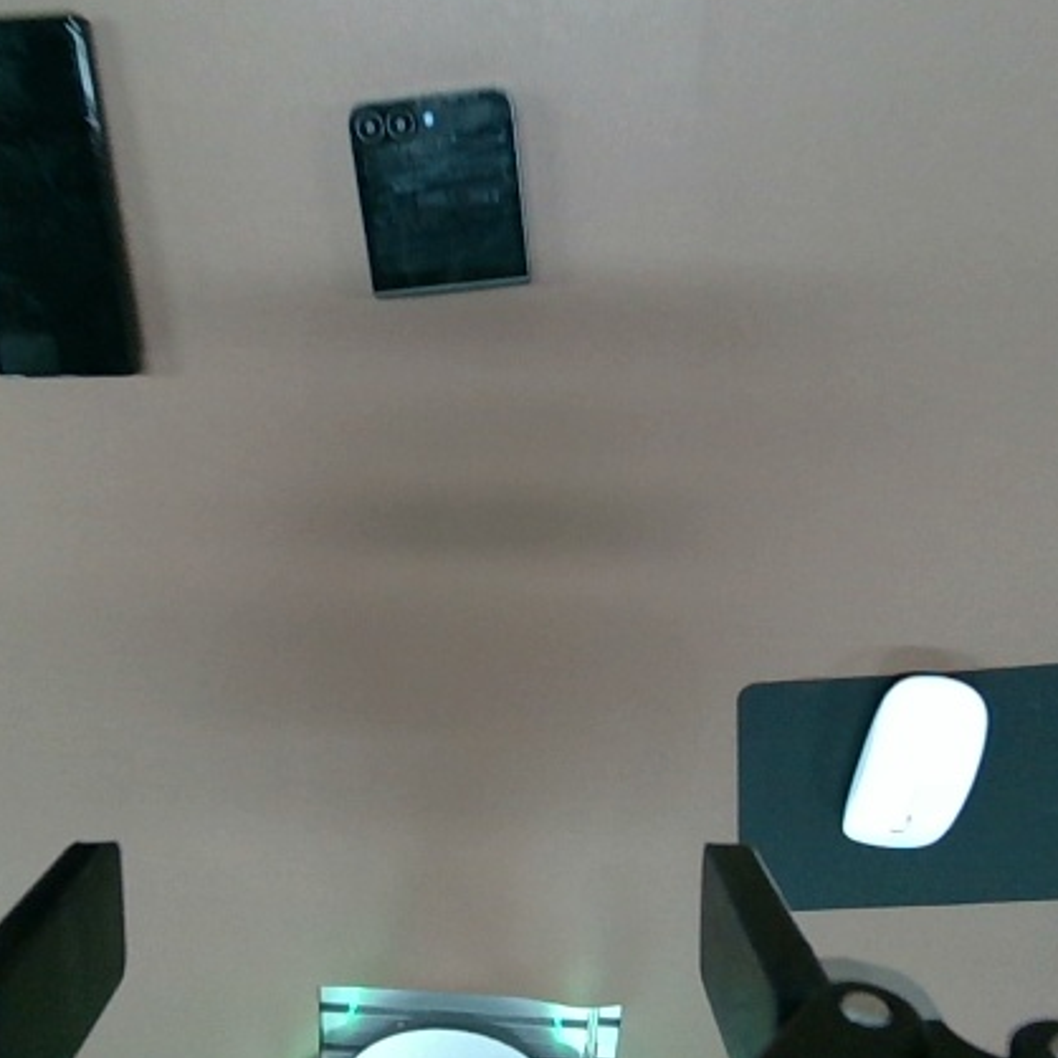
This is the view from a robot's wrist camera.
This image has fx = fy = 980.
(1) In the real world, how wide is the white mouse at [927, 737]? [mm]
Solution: 62
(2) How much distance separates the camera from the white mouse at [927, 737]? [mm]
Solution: 510
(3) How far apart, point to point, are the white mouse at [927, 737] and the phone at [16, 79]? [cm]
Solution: 53.7
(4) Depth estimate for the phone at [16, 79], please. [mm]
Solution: 416
